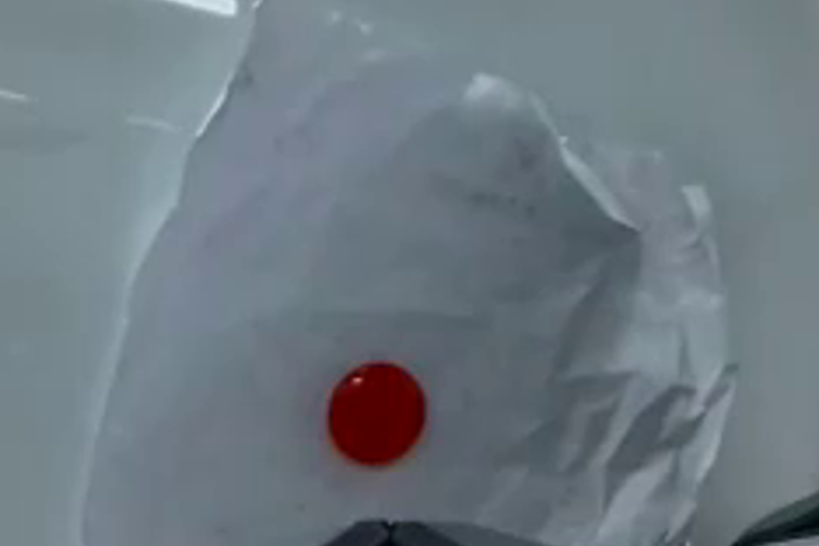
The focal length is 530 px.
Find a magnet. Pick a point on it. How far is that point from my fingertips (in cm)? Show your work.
Where the fingertips would meet: at (424, 513), depth ≈ 11.0 cm
Magnet: at (379, 414), depth ≈ 15.3 cm
Forward = object depth - fingertip depth = 15.3 - 11.0 = 4.3 cm
Right of the fingertips ≈ -1.1 cm
Down from the fingertips ≈ -1.1 cm
Distance = √(forward² + right² + down²) = √(4.3² + (-1.1)² + (-1.1)²) = 4.6 cm
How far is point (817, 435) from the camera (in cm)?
26.4
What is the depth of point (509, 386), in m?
0.170
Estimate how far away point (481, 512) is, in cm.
16.3
